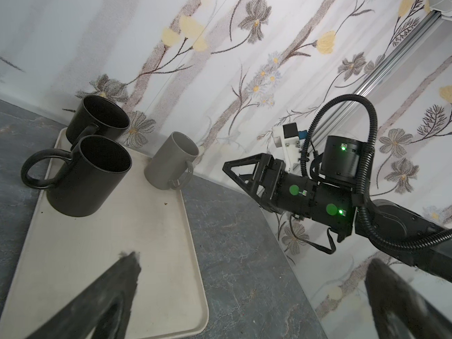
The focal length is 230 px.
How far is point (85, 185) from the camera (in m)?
0.335
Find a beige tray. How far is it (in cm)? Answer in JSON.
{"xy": [71, 247], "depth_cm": 32.2}
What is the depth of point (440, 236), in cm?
26.7
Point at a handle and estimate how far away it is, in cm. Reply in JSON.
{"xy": [39, 184], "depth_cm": 33.1}
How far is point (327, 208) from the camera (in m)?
0.323
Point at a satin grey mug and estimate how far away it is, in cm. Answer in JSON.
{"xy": [174, 158], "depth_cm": 52.2}
